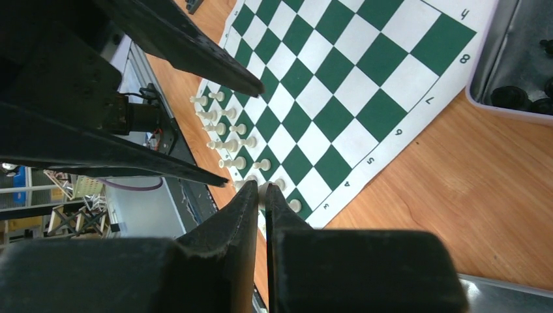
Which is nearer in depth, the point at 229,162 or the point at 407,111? point at 407,111
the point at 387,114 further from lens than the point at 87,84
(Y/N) Y.
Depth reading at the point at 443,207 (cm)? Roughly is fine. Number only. 23
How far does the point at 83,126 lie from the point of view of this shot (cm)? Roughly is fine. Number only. 10
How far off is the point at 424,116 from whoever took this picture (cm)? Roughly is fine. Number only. 23
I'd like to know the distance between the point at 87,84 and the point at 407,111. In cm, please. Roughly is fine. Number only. 24
